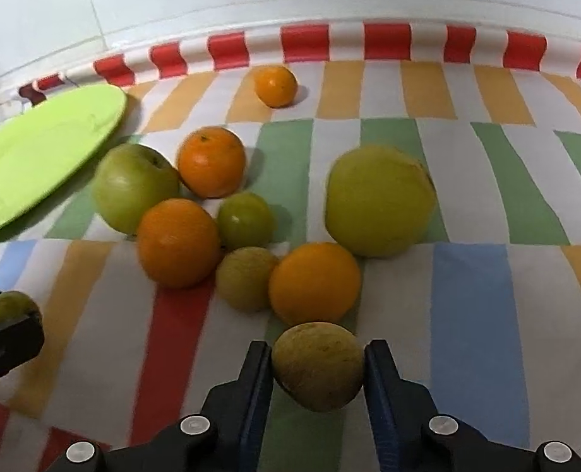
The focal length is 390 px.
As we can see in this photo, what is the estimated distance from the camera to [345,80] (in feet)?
1.003

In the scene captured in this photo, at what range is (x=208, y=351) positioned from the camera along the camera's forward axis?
15.6 centimetres

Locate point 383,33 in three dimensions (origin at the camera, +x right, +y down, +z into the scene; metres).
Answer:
(0.080, -0.182, 0.307)

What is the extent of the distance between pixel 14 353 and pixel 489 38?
40.6 centimetres

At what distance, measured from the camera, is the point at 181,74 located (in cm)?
36.7

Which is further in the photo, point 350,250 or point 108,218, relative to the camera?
point 108,218

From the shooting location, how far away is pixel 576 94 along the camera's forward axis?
10.60 inches

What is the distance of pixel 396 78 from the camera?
30.0cm

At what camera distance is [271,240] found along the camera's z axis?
7.65 inches

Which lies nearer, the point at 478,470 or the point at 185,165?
the point at 478,470

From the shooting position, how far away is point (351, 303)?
5.81 inches

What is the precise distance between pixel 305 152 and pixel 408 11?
195 mm

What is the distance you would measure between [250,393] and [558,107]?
0.319 meters

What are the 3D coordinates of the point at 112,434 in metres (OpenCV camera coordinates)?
(-0.075, 0.081, 0.134)

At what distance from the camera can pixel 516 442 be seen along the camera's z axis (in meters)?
0.110

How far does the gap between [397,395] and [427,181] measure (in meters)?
0.097

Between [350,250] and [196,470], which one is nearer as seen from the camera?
[196,470]

